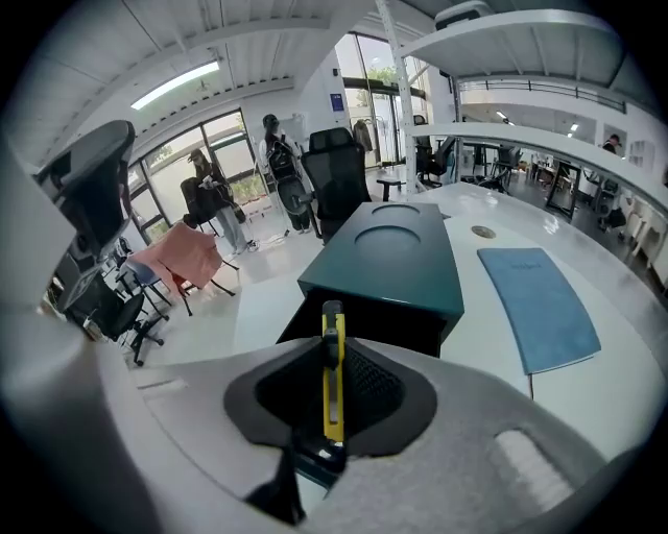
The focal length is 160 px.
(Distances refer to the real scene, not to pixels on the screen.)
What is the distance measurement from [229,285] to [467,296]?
223.5 centimetres

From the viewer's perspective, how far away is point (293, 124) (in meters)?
2.542

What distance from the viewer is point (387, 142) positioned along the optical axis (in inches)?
149.28

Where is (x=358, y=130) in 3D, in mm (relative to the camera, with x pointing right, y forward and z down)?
(581, 3194, -3215)

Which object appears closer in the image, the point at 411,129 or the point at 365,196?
the point at 411,129

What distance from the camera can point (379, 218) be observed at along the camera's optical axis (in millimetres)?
241

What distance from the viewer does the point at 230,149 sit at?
8.857 ft

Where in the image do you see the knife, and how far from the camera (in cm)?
[333, 367], 9.5 cm

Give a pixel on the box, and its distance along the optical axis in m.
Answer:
(392,257), 0.164 m

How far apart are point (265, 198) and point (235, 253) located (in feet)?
5.778

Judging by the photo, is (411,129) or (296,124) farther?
(296,124)

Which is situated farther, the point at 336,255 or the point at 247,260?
the point at 247,260

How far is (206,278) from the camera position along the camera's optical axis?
121.8 centimetres

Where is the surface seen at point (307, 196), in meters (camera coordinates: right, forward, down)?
(-0.166, 0.902, -0.391)

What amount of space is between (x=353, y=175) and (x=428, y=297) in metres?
1.264

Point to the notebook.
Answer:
[542, 308]

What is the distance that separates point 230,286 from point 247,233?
5.057ft

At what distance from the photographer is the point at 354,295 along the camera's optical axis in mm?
136

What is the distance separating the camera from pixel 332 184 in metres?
1.181

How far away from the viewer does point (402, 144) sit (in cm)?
400.3
